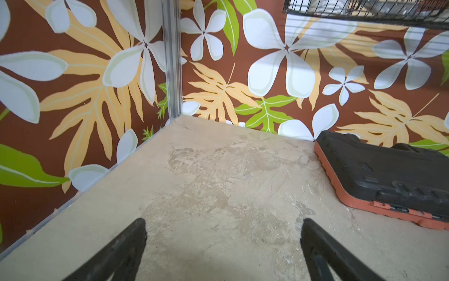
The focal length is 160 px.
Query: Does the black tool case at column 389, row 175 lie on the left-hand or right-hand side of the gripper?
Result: I'm going with right.
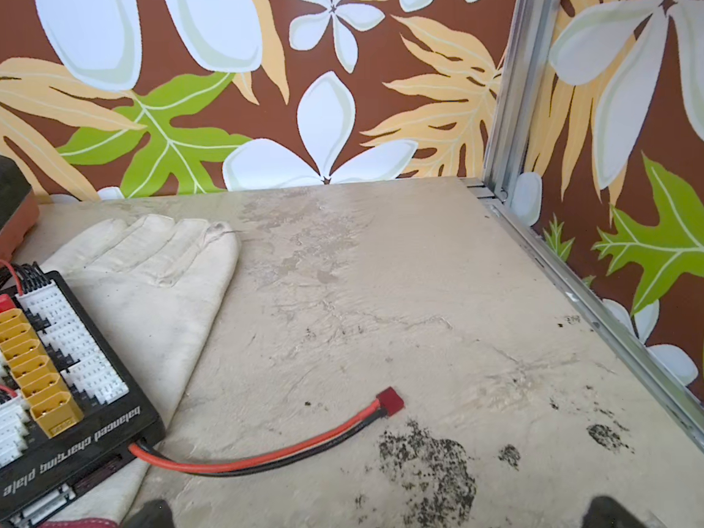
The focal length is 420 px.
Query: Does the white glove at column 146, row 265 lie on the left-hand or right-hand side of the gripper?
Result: I'm going with left.
